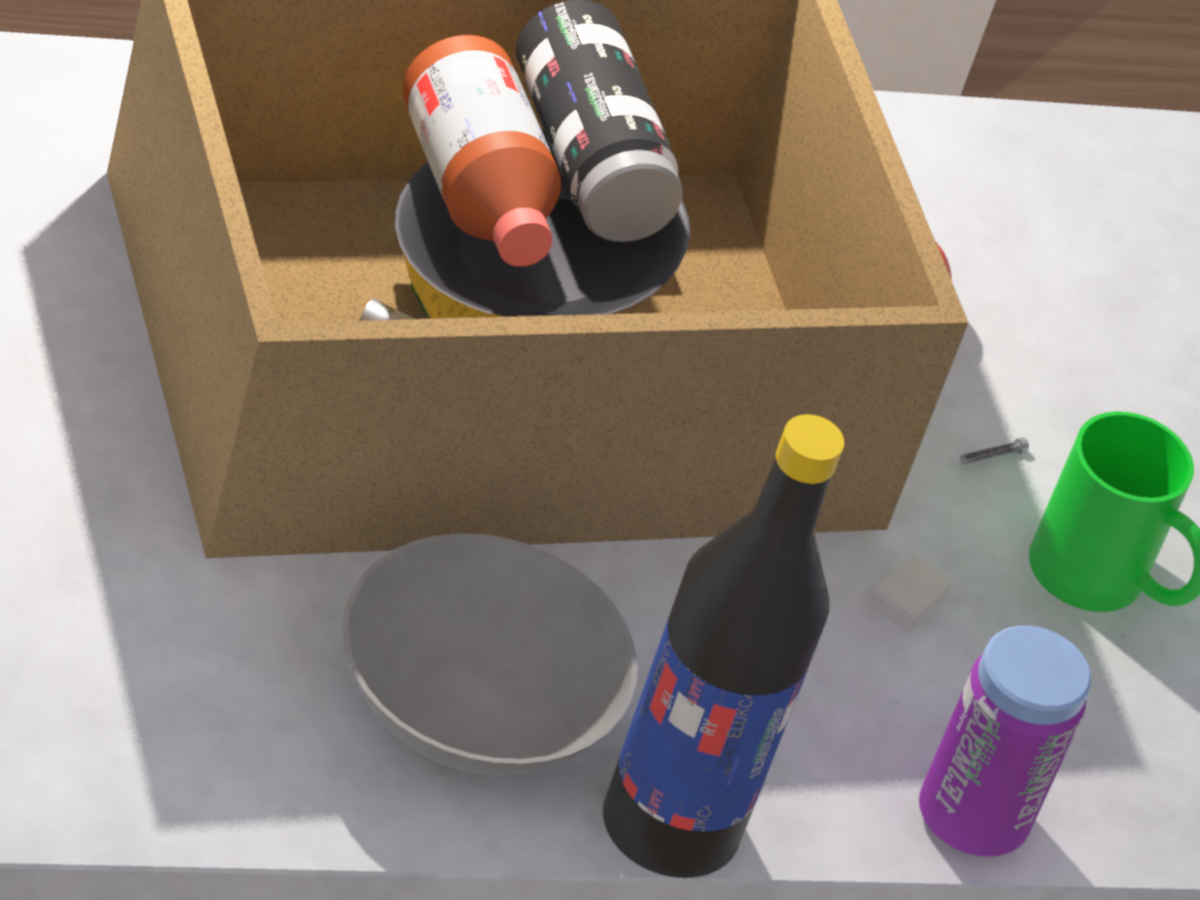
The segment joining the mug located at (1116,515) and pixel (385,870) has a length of 0.48 m.
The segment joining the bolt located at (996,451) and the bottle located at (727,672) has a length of 0.43 m.
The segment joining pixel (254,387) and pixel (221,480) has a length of 0.08 m.
